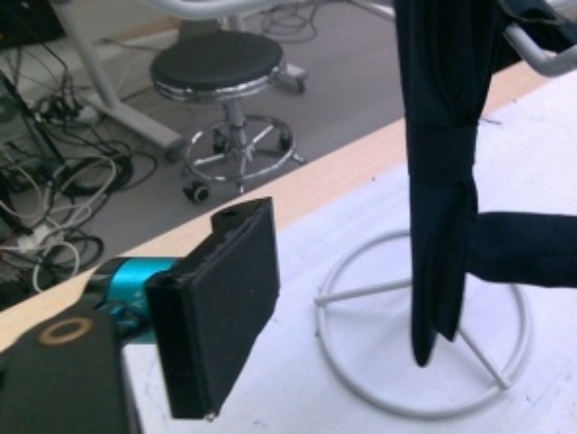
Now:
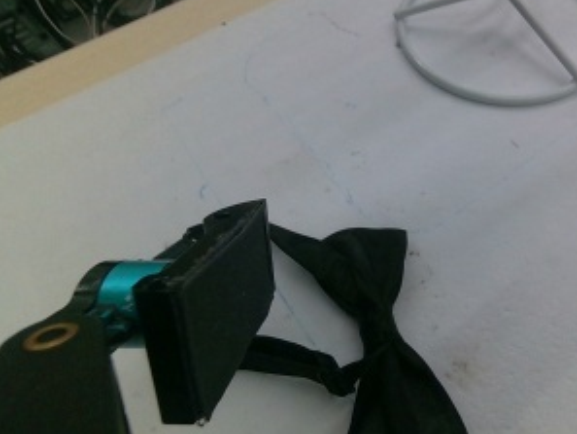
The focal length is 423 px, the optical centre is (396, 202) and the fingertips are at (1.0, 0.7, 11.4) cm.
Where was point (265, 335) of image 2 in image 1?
out of view
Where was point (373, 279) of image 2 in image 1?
out of view
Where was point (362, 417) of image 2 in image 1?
out of view
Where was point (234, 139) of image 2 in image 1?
out of view
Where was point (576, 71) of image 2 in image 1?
[496, 372]
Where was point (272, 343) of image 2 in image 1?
out of view
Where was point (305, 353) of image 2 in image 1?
out of view
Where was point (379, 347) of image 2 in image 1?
out of view
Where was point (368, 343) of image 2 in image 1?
out of view
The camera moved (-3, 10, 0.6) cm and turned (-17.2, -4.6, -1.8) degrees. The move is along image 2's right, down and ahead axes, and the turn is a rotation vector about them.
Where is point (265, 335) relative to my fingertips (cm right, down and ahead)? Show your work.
Match in image 1: out of view, so can't triangulate
Depth by eye ≈ 17.3 cm
Right of the camera = (x − centre x) × depth / focal length = (265 − 396) × 17.3 / 423 = -5.4 cm
Down from the camera = (y − centre y) × depth / focal length = (335 − 202) × 17.3 / 423 = 5.4 cm
Offset = (right, down, depth) − fingertips = (-5.4, 5.4, 17.3) − (1.0, 0.7, 11.4) = (-6.4, 4.7, 5.9) cm
Would closing now pinch that exact spot? no
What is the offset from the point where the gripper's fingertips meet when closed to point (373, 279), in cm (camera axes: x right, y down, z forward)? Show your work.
Match in image 1: out of view, so can't triangulate
Depth by eye ≈ 18.4 cm
Right of the camera = (x − centre x) × depth / focal length = (373 − 396) × 18.4 / 423 = -1.0 cm
Down from the camera = (y − centre y) × depth / focal length = (279 − 202) × 18.4 / 423 = 3.3 cm
Offset = (right, down, depth) − fingertips = (-1.0, 3.3, 18.4) − (1.0, 0.7, 11.4) = (-2.0, 2.6, 7.0) cm
Would closing now pinch that exact spot? no
